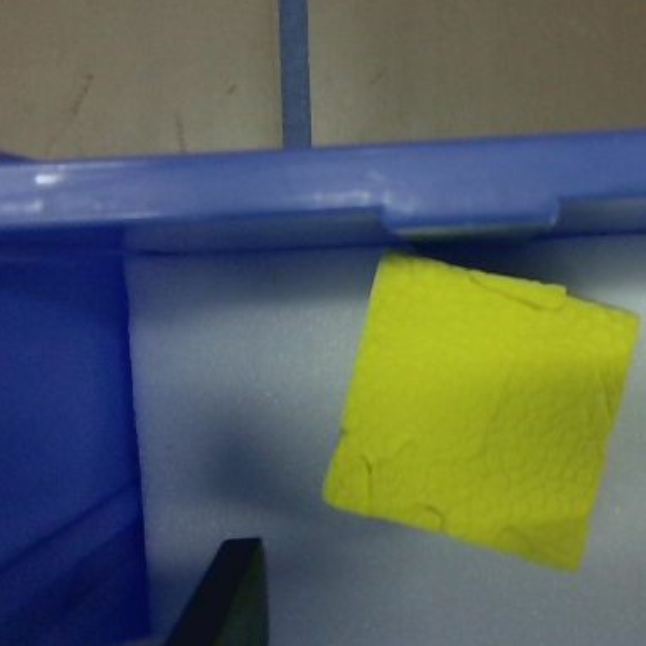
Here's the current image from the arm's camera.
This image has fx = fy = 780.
Could you tell me the width of the yellow block @ [483, 404]? (Unit: mm) Answer in JSON. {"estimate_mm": 59}
